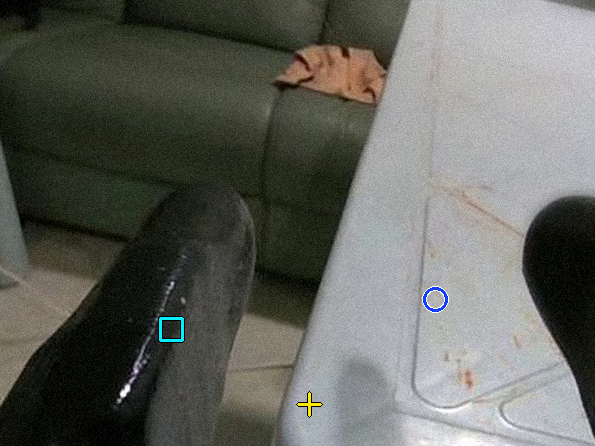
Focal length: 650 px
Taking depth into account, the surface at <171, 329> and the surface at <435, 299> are 19.0 centimeters apart.
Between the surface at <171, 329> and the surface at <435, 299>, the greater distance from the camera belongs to the surface at <435, 299>.
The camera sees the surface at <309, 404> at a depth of 19.3 centimeters.
